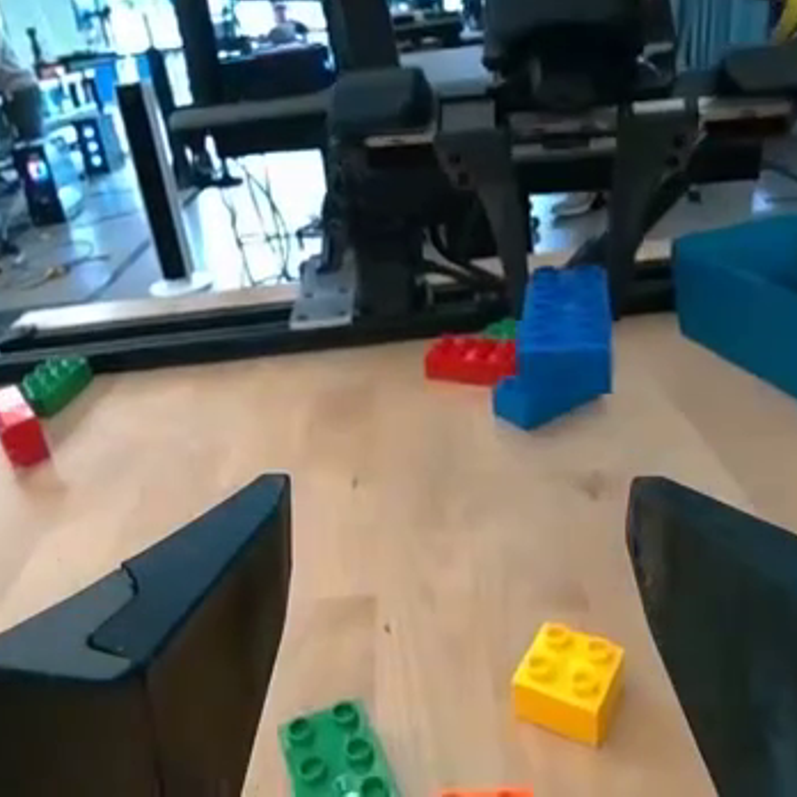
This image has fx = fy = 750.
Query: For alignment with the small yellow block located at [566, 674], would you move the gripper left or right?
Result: right
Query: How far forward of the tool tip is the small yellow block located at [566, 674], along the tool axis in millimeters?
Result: 120 mm
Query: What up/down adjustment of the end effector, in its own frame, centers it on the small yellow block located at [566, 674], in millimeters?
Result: down: 132 mm
